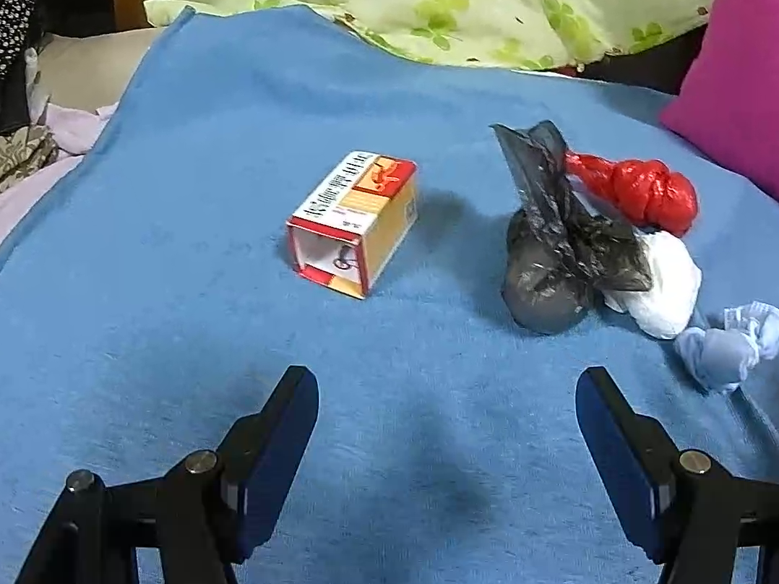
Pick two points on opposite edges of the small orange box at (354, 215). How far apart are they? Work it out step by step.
Actual size ≈ 9.0 cm
Edges: (313, 280), (392, 158)
Size in the image = √((392 − 313)² + (280 − 158)²) = 145 px
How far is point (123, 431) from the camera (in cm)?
16.0
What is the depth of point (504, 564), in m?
0.143
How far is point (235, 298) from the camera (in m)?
0.236
